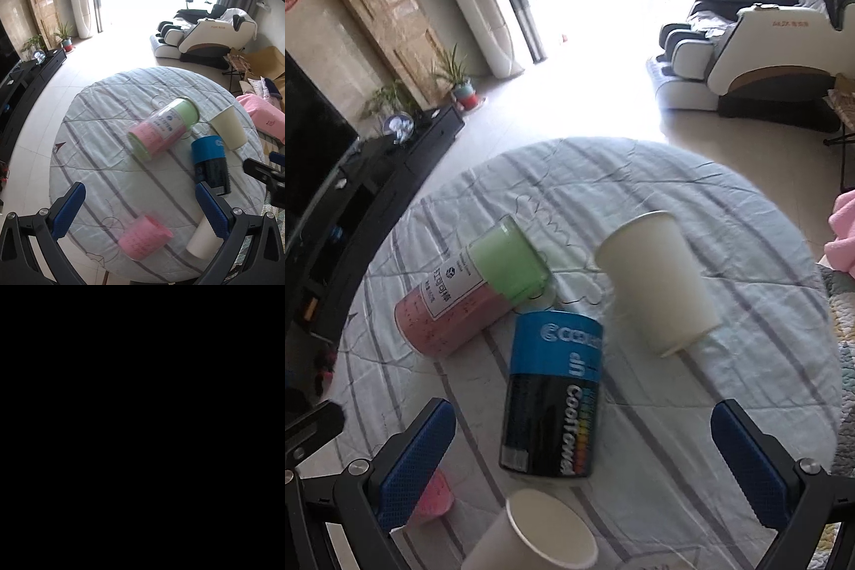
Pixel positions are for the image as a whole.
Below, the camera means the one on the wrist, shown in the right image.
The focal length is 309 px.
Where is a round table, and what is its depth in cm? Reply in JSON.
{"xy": [751, 373], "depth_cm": 20.5}
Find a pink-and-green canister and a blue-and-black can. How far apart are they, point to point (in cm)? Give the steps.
Pink-and-green canister: pixel (477, 292), depth ≈ 22.1 cm
Blue-and-black can: pixel (555, 398), depth ≈ 17.8 cm
Offset across the image ≈ 9.1 cm
Depth offset = 22.1 - 17.8 = 4.3 cm
Straight-line distance = √(offset across the image² + depth offset²) = √(9.1² + 4.3²) = 10.1 cm
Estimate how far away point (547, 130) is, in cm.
143.7
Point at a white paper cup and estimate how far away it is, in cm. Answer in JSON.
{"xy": [659, 282], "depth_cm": 19.2}
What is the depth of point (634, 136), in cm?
128.9
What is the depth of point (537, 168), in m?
0.33
